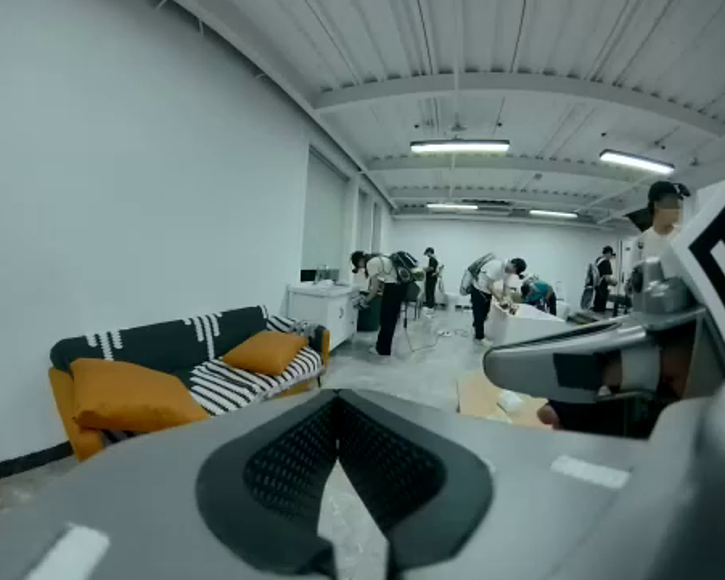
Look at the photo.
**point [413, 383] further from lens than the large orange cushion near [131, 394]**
yes

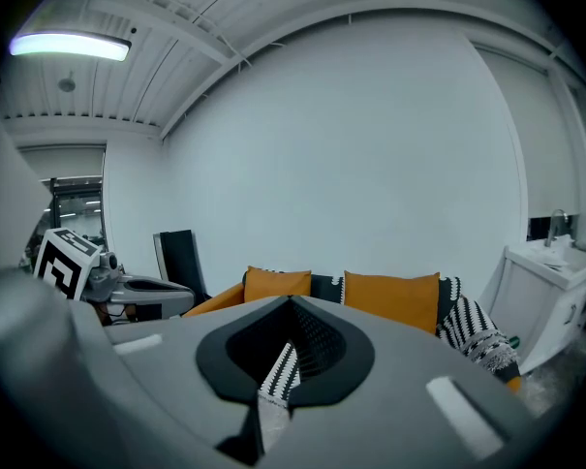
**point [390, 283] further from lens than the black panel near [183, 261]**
no

